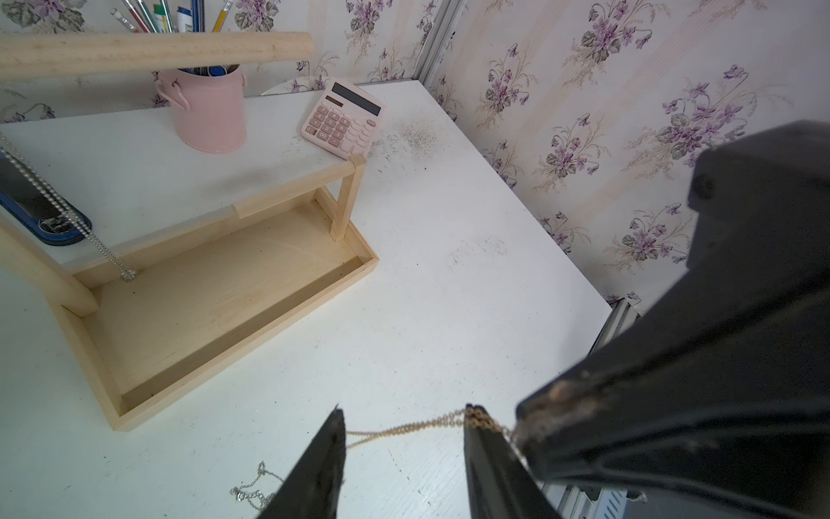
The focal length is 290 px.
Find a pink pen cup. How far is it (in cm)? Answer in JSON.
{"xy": [205, 100], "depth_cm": 36.9}
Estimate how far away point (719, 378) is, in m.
0.05
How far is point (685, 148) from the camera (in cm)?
51.4
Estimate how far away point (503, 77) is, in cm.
67.5
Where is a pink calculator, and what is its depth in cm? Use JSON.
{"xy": [341, 125], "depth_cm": 54.2}
